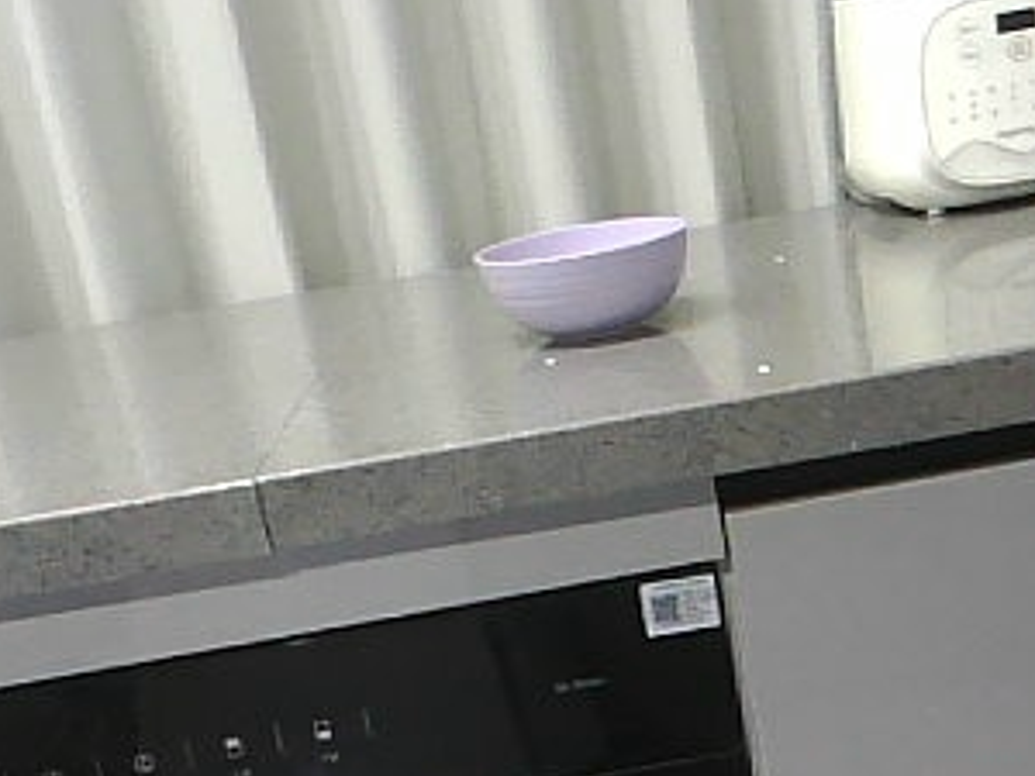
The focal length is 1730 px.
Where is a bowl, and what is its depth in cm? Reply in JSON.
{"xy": [602, 274], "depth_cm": 102.0}
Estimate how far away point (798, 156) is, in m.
1.498
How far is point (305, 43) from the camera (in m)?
1.447
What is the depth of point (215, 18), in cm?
140.5
